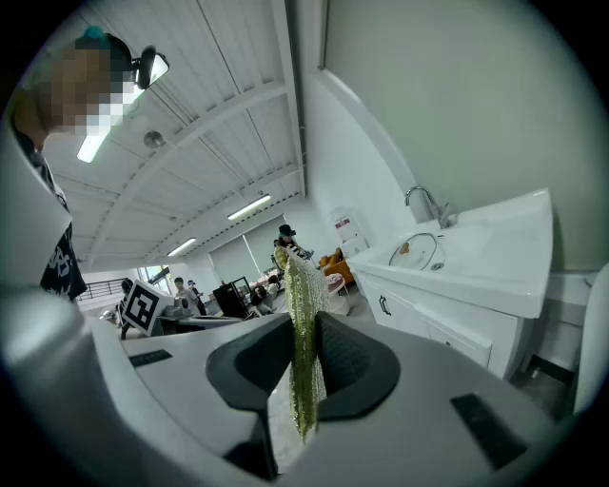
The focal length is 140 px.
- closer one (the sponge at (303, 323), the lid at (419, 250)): the sponge
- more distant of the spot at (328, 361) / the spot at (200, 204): the spot at (200, 204)
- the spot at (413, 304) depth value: 42.1 cm
